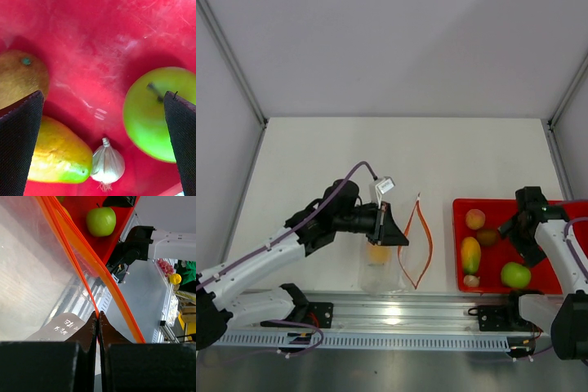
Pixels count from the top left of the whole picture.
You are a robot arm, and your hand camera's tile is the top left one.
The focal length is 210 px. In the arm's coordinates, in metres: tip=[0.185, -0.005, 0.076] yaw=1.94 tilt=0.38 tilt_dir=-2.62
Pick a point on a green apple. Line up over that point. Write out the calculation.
Green apple: pixel (147, 120)
Where the gripper would land: (106, 69)
Error right in the image ≈ 0.035 m
Error up in the image ≈ -0.017 m
Image right, in the arm's axes = (cos(yaw), sin(yaw)) = (cos(1.94), sin(1.94)) = (-0.361, 0.933)
Image up, in the arm's axes = (-sin(yaw), cos(yaw)) = (-0.933, -0.361)
Move = error right × image right + error up × image up = 0.035 × (-0.361, 0.933) + (-0.017) × (-0.933, -0.361) = (0.003, 0.039) m
New position = tip + move = (0.185, -0.005) + (0.003, 0.039) = (0.188, 0.034) m
Distance to move = √(0.003² + 0.039²) = 0.039 m
Lined up already (within 0.02 m)? 0.039 ≥ 0.02, so no
